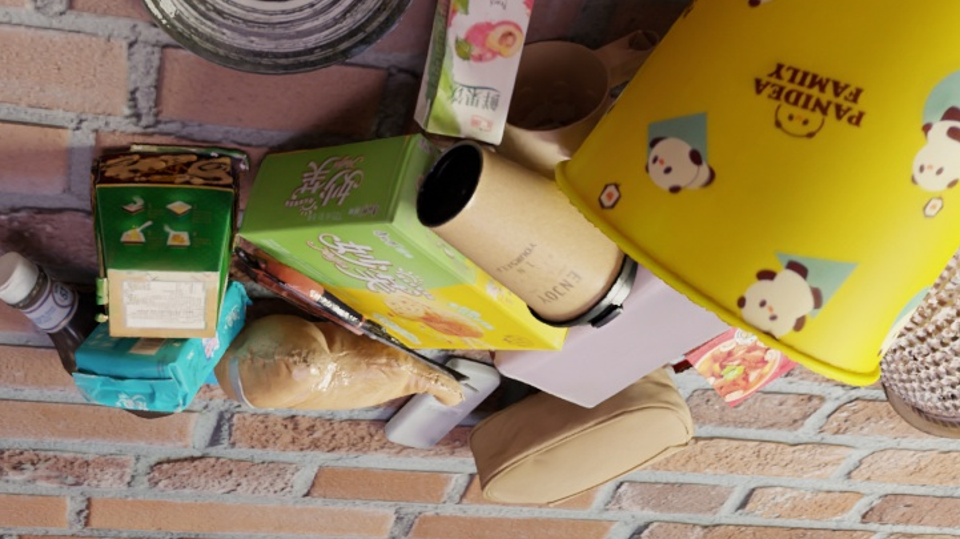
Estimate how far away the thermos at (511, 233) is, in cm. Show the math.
Opposite edges: (437, 157), (622, 304)
Real size across the line of sight ≈ 15.2 cm
Apparent size = √((622 - 437)² + (304 - 157)²) = 236 px
Focal length ≈ 1220 px
Depth = focal length × real size / apparent size = 1220 × 15.2 / 236 = 78.6 cm
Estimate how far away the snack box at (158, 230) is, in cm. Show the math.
Opposite edges: (168, 145), (168, 338)
Real size across the line of sight ≈ 14.1 cm
Apparent size = 338 - 145 = 193 px
Depth = focal length × real size / apparent size = 1220 × 14.1 / 193 = 89.1 cm
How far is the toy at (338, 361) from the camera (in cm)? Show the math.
Opposite edges: (219, 384), (461, 384)
Real size across the line of sight ≈ 20.5 cm
Apparent size = 461 - 219 = 242 px
Depth = focal length × real size / apparent size = 1220 × 20.5 / 242 = 103.3 cm
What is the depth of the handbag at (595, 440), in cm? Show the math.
Opposite edges: (478, 480), (683, 396)
Real size across the line of sight ≈ 20.8 cm
Apparent size = √((683 - 478)² + (480 - 396)²) = 222 px
Depth = focal length × real size / apparent size = 1220 × 20.8 / 222 = 114.3 cm
